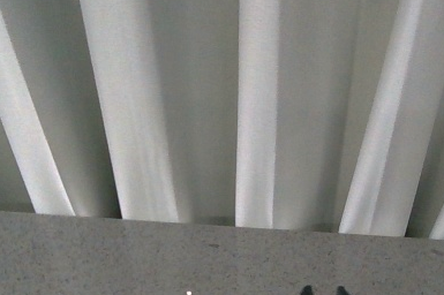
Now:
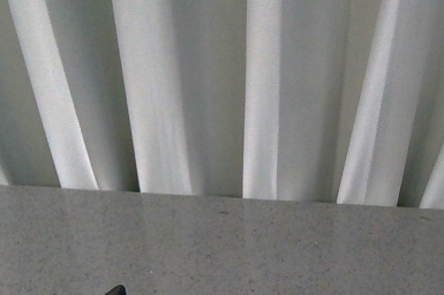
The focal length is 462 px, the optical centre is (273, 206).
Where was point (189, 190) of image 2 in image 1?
[176, 217]
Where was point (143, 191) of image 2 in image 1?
[125, 218]
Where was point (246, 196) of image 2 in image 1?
[239, 224]
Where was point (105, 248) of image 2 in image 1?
[80, 292]
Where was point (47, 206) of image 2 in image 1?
[17, 237]
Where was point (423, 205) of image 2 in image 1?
[435, 236]
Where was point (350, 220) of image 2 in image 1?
[353, 255]
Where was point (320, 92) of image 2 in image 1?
[322, 114]
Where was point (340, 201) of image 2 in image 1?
[343, 230]
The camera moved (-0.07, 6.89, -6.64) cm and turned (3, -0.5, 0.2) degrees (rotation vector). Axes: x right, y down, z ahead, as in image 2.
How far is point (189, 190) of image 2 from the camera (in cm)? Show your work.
Same point in image 1: (176, 217)
Lens distortion: small
Corrected for the turn = (176, 217) rotated by (-3, 0.5, -0.2) degrees = (180, 242)
Shift in y = 242 - 190 = 52 px
Pixels from centre = 242 - 206 = 36 px
Depth = (focal length * move down - pixels from centre * move ahead) / shift = (462 * 6.89 - 36 * (-6.64)) / 52 = (3183.18 - (-239.04)) / 52 = 3422.22 / 52 = 65.8 cm
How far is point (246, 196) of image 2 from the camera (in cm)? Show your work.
Same point in image 1: (239, 224)
Lens distortion: small
Corrected for the turn = (239, 224) rotated by (-3, 0.5, -0.2) degrees = (243, 248)
Shift in y = 248 - 196 = 52 px
Pixels from centre = 248 - 206 = 42 px
Depth = (focal length * move down - pixels from centre * move ahead) / shift = (462 * 6.89 - 42 * (-6.64)) / 52 = (3183.18 - (-278.88)) / 52 = 3462.06 / 52 = 66.6 cm
